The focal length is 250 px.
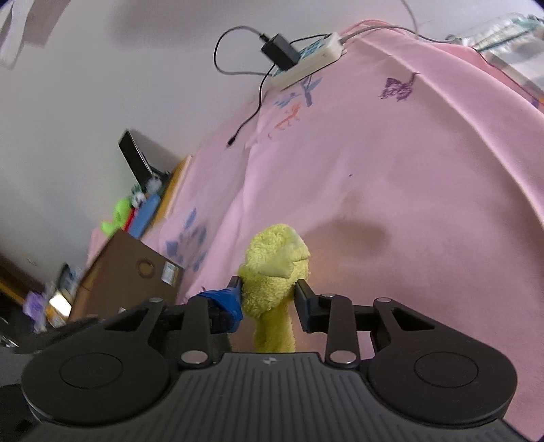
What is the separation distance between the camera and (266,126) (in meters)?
0.40

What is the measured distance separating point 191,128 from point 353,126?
501mm

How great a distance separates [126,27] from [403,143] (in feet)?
2.07

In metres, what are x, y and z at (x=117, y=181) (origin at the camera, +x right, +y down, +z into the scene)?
(-0.518, -0.134, 0.730)

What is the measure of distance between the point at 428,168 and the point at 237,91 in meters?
0.52

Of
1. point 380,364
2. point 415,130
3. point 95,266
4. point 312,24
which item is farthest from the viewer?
point 312,24

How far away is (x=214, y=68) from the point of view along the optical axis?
1.639 ft

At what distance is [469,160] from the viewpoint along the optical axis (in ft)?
0.41

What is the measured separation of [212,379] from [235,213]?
25.2cm

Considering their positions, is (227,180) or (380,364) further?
(227,180)

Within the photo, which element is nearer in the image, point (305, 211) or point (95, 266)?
point (305, 211)

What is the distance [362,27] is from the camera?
0.38 meters

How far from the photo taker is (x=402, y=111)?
0.20 m

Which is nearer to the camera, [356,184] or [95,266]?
[356,184]

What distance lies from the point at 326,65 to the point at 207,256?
373 mm

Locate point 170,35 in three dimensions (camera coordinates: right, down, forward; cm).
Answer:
(-23.0, -42.1, 42.6)

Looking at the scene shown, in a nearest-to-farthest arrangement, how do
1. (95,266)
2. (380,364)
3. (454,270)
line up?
(380,364) → (454,270) → (95,266)

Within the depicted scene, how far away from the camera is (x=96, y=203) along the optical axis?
80.0 cm

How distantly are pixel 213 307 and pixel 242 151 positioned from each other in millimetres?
354

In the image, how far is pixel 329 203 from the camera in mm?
203

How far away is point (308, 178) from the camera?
0.796ft

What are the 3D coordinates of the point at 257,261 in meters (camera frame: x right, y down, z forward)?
(-0.008, 0.021, 0.134)

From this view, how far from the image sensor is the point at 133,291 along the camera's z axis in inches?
10.18
